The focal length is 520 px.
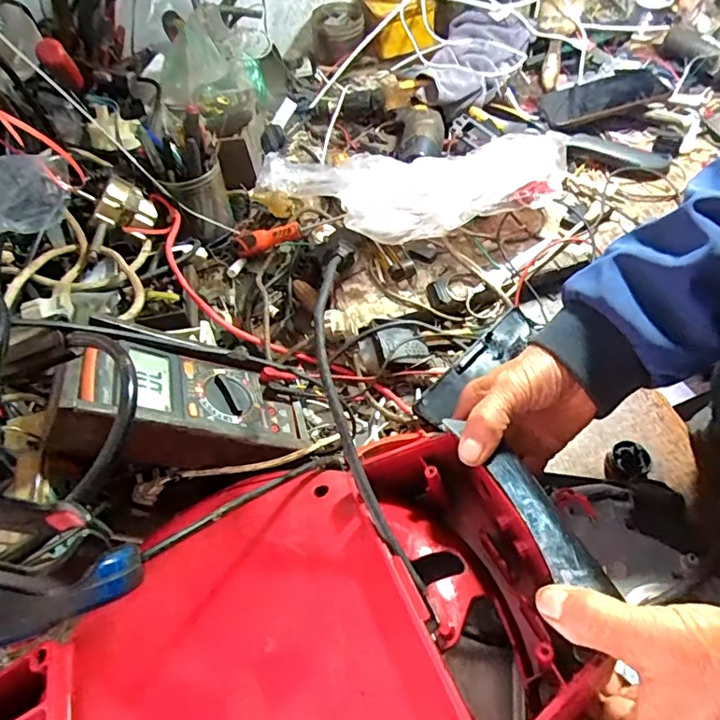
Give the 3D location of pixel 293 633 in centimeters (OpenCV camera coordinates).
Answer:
(-4.1, 17.0, 33.2)

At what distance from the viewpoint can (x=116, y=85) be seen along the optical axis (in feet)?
2.140

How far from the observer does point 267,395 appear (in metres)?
0.484

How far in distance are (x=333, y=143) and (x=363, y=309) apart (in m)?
0.310

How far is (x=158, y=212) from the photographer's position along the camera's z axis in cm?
60.6

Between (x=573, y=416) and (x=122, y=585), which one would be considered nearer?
(x=122, y=585)

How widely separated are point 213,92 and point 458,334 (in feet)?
1.598

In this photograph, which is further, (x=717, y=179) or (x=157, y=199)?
(x=157, y=199)

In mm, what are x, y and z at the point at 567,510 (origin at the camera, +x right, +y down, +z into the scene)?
(158, 114, 408)

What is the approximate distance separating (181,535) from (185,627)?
0.100 m

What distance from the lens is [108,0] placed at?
2.236 ft

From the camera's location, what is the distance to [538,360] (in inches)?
14.28

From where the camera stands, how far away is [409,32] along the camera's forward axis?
2.602ft

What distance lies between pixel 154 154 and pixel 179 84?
0.166m

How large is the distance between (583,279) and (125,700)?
41.2 centimetres

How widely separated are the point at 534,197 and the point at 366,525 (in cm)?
41.6

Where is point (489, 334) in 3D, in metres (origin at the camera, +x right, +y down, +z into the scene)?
(0.133, -0.026, 0.538)

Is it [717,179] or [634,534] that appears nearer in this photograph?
[717,179]

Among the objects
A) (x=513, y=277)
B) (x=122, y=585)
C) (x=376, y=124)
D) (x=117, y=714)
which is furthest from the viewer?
(x=376, y=124)

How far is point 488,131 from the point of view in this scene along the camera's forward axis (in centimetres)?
67.2

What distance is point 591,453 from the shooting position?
504 millimetres

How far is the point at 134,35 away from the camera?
75.1 cm

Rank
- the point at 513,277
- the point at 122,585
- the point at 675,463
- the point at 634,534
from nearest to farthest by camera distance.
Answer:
the point at 122,585, the point at 634,534, the point at 675,463, the point at 513,277
